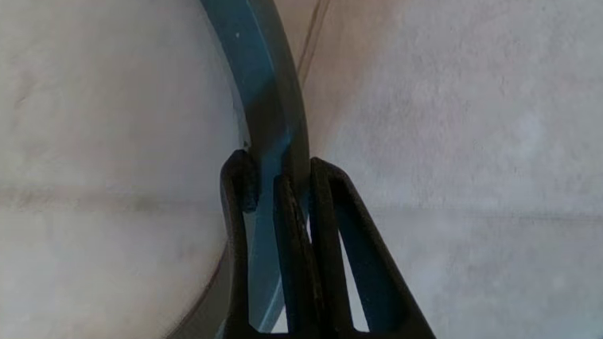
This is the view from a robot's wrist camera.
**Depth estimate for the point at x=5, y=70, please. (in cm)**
10.5 cm from the camera.

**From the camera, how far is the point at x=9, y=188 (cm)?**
Somewhere near 12.1 cm.

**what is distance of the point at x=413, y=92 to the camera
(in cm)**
The point at x=413, y=92 sits about 14.0 cm away.

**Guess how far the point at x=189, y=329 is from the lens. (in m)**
0.166 m from the camera.

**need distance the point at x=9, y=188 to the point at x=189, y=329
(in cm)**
The distance is about 7.5 cm.

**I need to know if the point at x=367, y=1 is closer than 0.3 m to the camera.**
Yes

